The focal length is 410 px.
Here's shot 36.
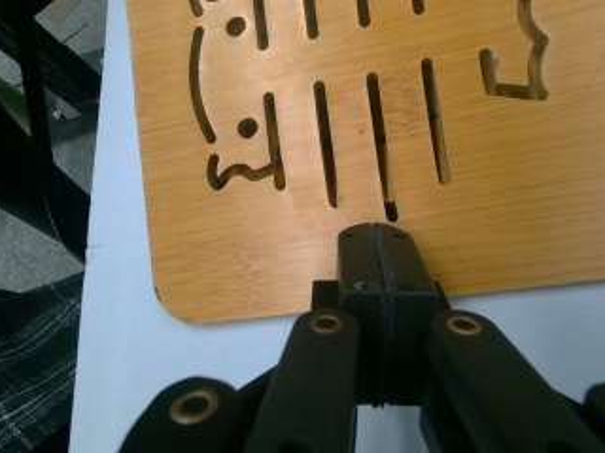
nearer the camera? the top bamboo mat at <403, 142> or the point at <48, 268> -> The top bamboo mat at <403, 142>
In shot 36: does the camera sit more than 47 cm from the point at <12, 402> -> No
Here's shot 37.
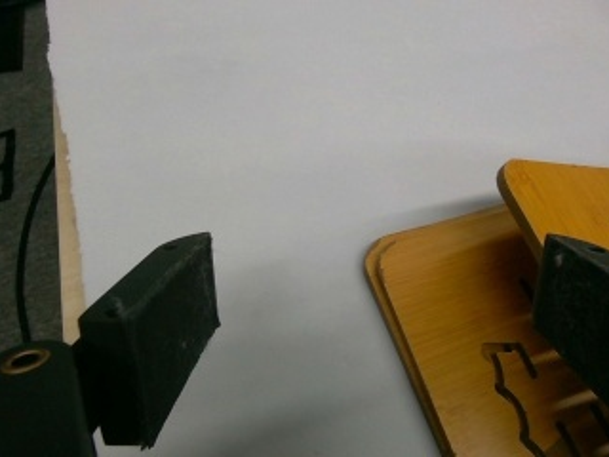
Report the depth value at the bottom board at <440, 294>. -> 15.1 cm
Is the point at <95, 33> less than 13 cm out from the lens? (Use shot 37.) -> No
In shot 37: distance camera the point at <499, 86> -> 22.3 cm
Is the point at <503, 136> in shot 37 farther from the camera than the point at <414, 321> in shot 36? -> Yes
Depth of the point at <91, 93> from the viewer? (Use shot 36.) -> 118.4 cm
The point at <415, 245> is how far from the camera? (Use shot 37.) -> 16.1 cm
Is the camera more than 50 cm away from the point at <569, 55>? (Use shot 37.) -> No
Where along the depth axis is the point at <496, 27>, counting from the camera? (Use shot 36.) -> 12.0 cm
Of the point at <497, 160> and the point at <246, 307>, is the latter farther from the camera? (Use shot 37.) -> No
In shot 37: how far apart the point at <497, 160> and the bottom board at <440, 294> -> 8.5 cm
